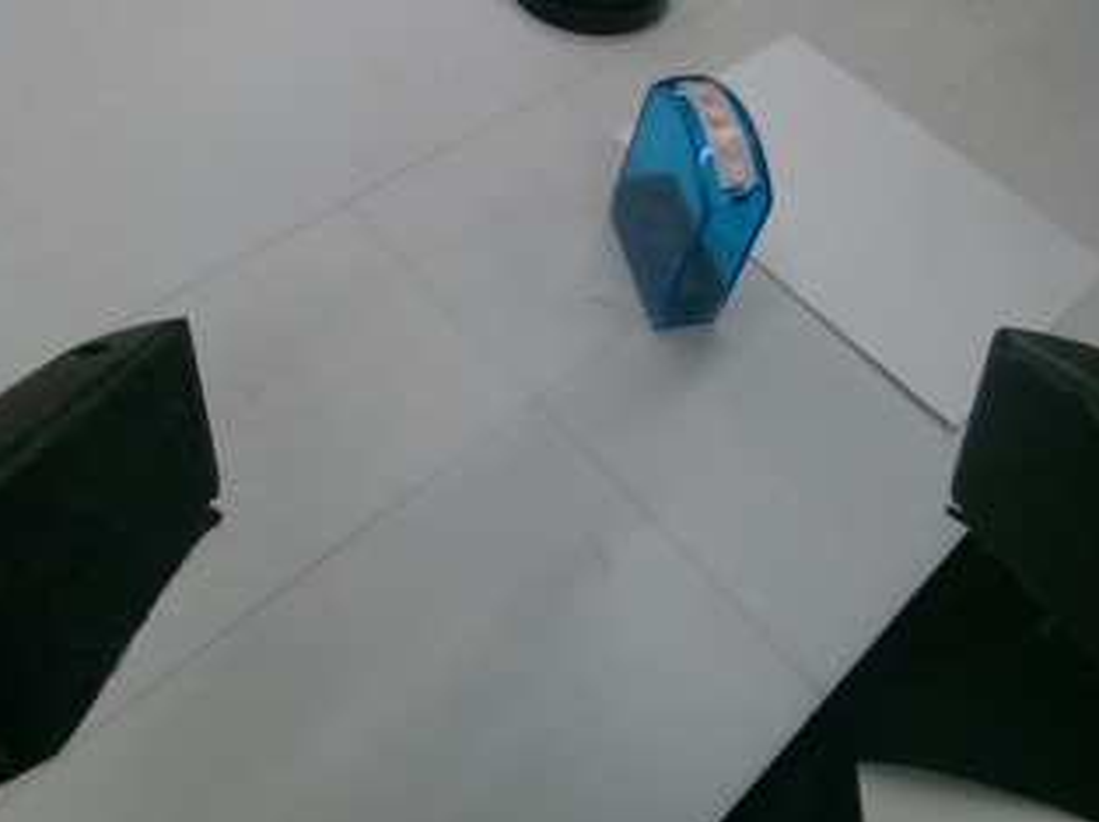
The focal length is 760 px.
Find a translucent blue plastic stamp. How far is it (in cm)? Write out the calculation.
Pixel: (687, 208)
Edge pixels: (653, 322), (727, 89)
Span in the image = √((727 - 653)² + (322 - 89)²) = 244 px
Real span ≈ 6.6 cm
Distance = focal length × real span / span in the image = 760 × 6.6 / 244 = 20.6 cm
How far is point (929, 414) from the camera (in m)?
0.228
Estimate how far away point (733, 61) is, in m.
0.295
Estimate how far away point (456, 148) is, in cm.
25.7
